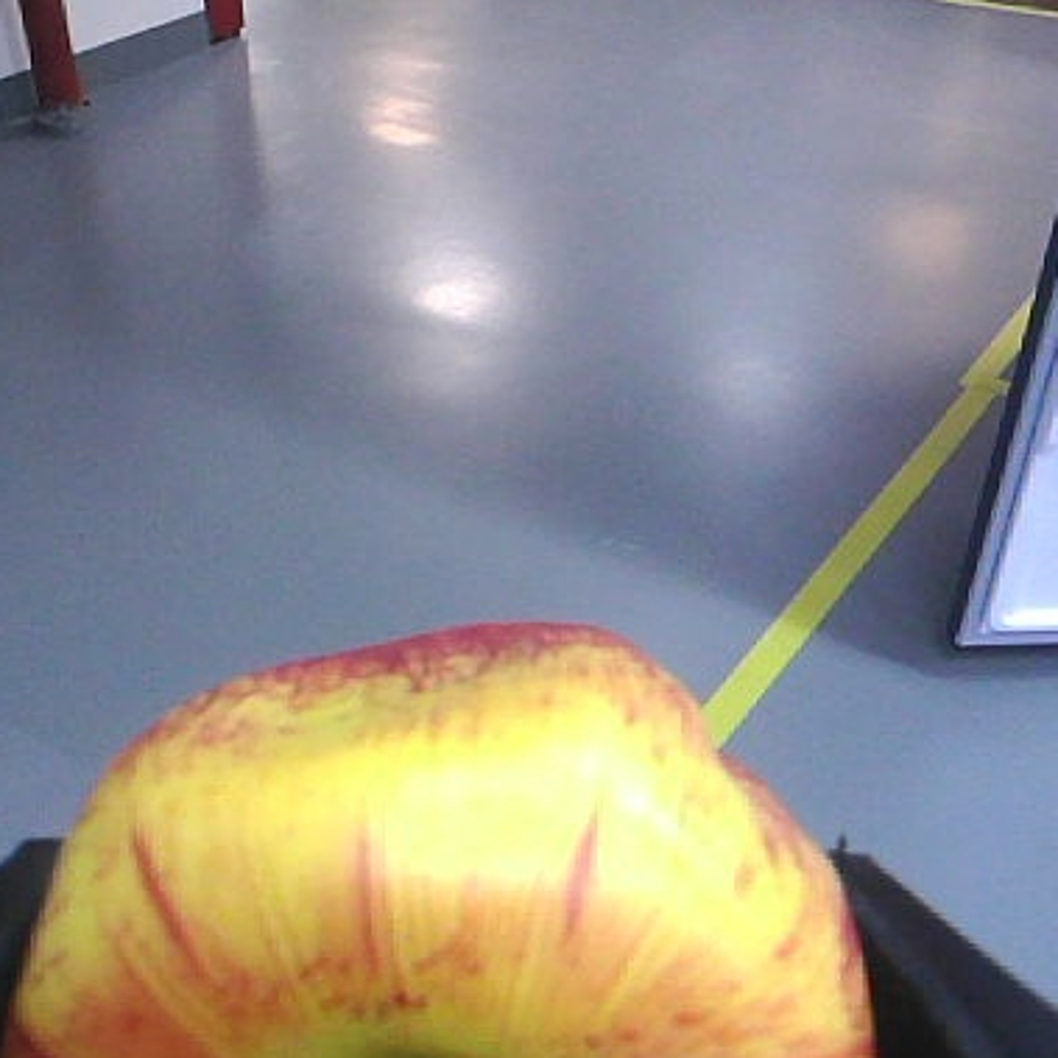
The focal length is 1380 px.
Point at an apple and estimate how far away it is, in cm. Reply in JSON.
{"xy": [439, 995], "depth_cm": 8.8}
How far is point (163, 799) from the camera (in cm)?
9.3
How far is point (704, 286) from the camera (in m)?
2.908
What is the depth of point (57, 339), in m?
2.778
